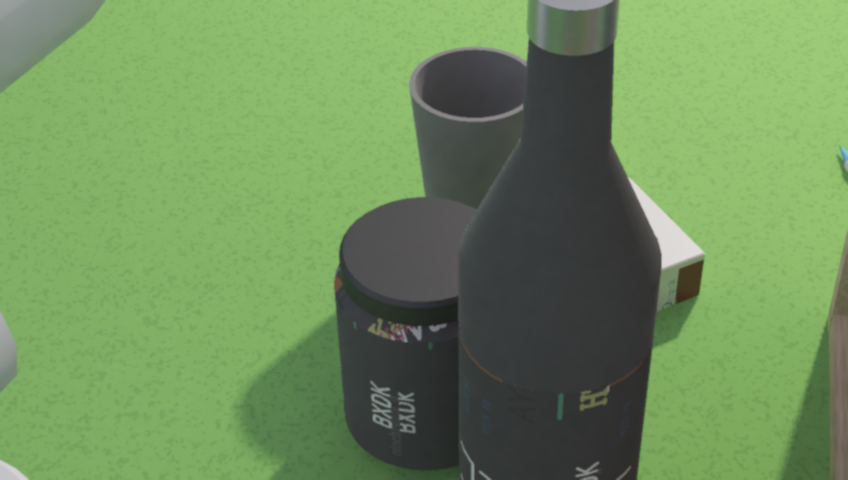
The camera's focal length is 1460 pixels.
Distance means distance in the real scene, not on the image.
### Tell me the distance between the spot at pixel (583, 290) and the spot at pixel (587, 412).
Roughly 59 mm

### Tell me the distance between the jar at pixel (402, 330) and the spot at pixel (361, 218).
Roughly 63 mm

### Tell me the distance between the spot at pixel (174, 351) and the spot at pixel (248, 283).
Roughly 63 mm

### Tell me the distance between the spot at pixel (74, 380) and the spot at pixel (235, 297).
Roughly 99 mm

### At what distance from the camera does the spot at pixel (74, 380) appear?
Roughly 758 mm

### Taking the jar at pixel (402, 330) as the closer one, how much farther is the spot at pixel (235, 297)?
Roughly 159 mm

